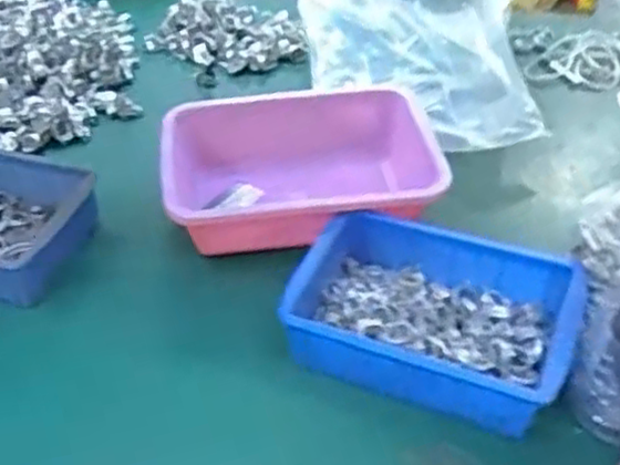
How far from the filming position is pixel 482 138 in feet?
3.263

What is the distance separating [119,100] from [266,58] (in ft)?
0.768

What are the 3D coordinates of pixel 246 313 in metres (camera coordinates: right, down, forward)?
(-0.067, 0.084, 0.789)

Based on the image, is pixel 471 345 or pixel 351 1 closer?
pixel 471 345

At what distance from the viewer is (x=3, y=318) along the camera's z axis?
78.9 centimetres

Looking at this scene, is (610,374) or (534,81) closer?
(610,374)

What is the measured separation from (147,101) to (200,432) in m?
0.542

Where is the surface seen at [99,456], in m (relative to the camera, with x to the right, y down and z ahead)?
(-0.202, 0.214, 0.707)

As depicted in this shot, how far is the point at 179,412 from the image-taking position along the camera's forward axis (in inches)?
28.67

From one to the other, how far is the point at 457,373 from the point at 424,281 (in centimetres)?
15.3

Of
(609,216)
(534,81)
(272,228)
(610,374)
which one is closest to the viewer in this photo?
(610,374)

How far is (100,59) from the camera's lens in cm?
110.0

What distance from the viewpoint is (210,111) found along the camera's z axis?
91.2 centimetres

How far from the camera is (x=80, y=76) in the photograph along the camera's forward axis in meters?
1.078

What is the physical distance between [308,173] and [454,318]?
0.275 metres

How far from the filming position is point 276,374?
2.398ft

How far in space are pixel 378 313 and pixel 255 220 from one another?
16.2cm

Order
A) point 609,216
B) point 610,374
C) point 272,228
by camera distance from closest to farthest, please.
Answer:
point 610,374 < point 609,216 < point 272,228

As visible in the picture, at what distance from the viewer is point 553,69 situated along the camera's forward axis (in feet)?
3.723

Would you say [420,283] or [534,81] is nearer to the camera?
[420,283]

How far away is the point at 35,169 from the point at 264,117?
278mm

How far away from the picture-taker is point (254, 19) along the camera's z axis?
1211 millimetres

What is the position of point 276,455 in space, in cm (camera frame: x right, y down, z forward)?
(-3.2, 21.1, 71.4)
